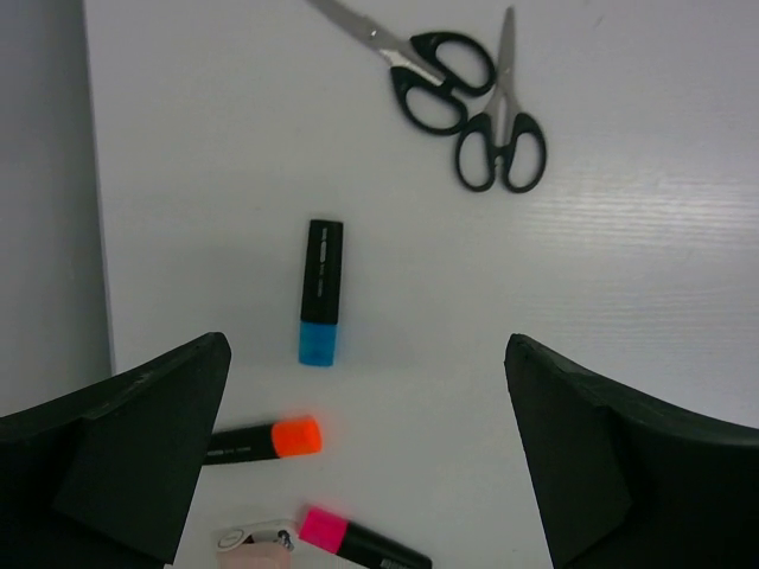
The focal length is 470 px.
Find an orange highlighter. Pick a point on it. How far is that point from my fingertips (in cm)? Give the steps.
Where the fingertips would meet: at (364, 341), depth ≈ 14.9 cm
Orange highlighter: at (293, 438), depth ≈ 34.4 cm
Ahead = object depth - fingertip depth = 34.4 - 14.9 = 19.5 cm
Right of the fingertips ≈ -6.1 cm
Down from the fingertips ≈ 9.3 cm
Distance = sqrt(ahead^2 + right^2 + down^2) = sqrt(19.5^2 + (-6.1)^2 + 9.3^2) = 22.4 cm
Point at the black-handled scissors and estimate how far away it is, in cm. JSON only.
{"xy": [418, 68], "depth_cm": 30.3}
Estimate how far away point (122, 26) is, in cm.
33.1
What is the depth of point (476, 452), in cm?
34.1
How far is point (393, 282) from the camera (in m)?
0.331
